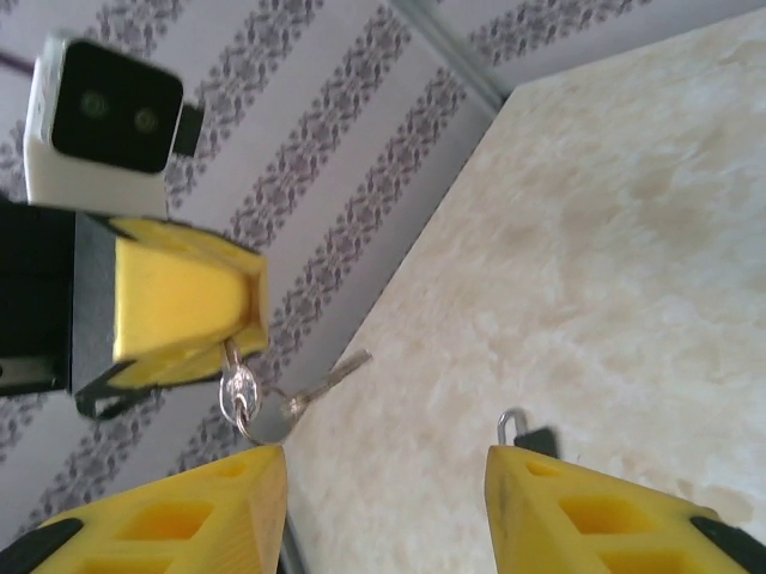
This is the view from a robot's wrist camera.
- What is the current distance between the fingertips and the marble, in centimeters? Leave out the unit.
= 37.9
